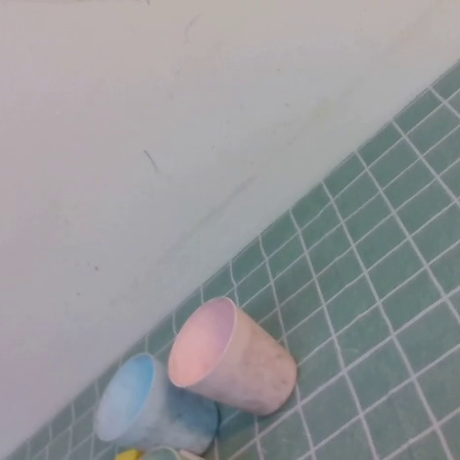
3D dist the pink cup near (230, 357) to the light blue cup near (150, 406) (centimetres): 8.7
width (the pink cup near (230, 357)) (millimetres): 65
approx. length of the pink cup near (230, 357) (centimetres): 10.4
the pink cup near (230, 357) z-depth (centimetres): 41.5
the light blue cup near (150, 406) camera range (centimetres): 45.1
